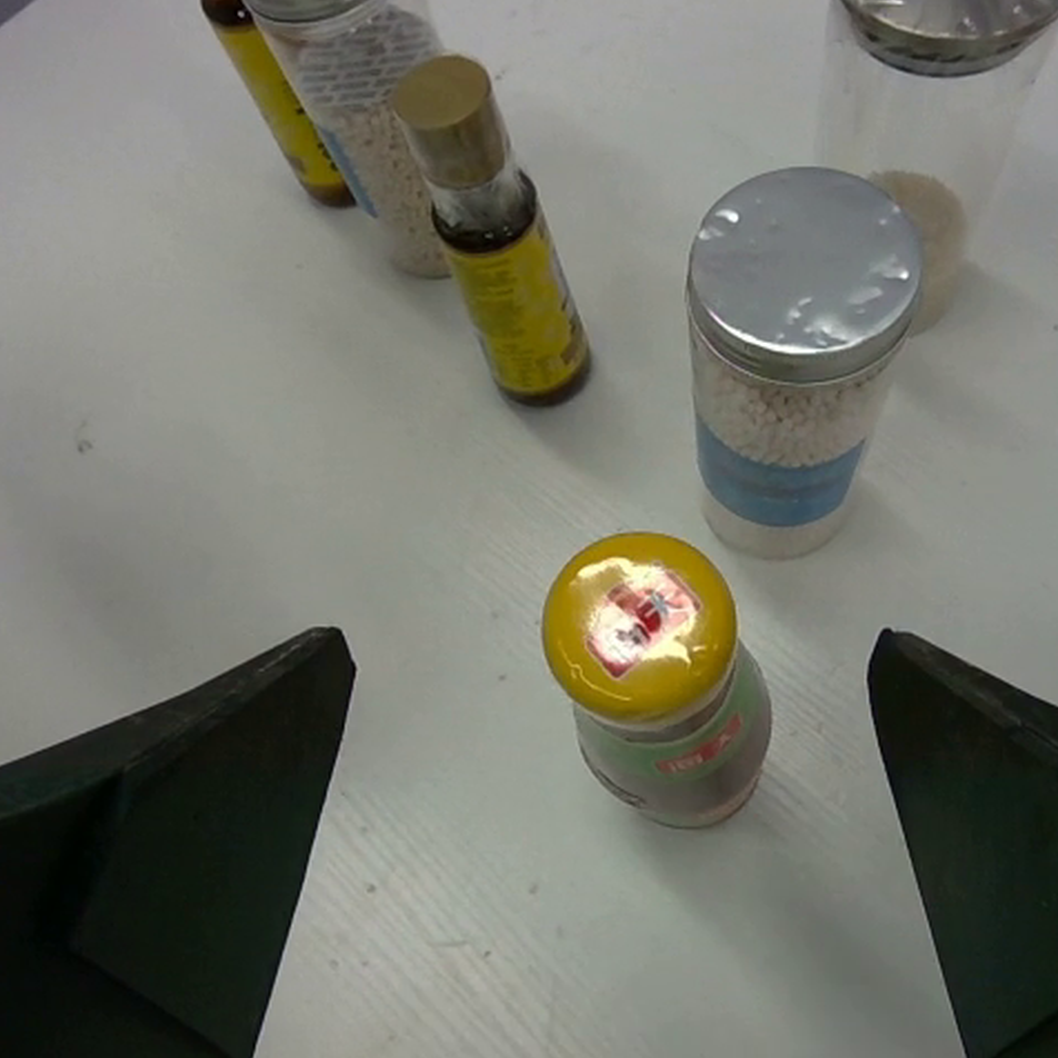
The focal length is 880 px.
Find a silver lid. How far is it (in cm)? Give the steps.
Location: (805, 261)
Edge pixels: (690, 259), (916, 291)
Span in pixels = √((916 − 690)² + (291 − 259)²) = 228 px
Actual span ≈ 5.5 cm
Depth = focal length × actual span / span in pixels = 880 × 5.5 / 228 = 21.2 cm
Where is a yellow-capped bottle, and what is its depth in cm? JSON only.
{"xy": [663, 683], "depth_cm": 14.1}
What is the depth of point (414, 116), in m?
0.244
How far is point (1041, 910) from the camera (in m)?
0.087
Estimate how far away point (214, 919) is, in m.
0.102
